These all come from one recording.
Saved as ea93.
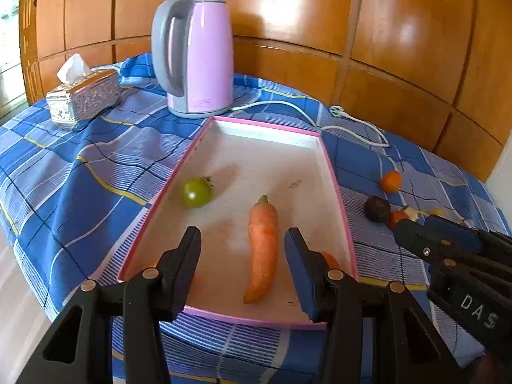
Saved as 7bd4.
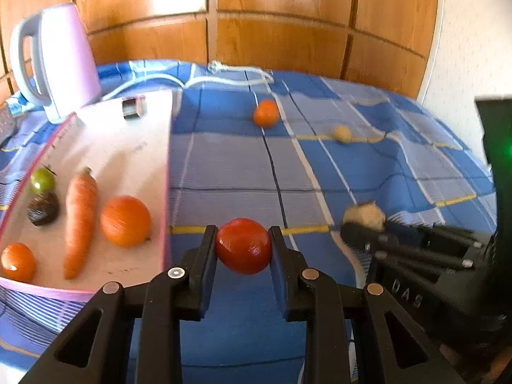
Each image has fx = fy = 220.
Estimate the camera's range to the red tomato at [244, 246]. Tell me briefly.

Approximately 3.9 inches.

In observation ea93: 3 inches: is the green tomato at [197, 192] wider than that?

No

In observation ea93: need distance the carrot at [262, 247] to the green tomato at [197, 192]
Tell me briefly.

About 3.4 inches.

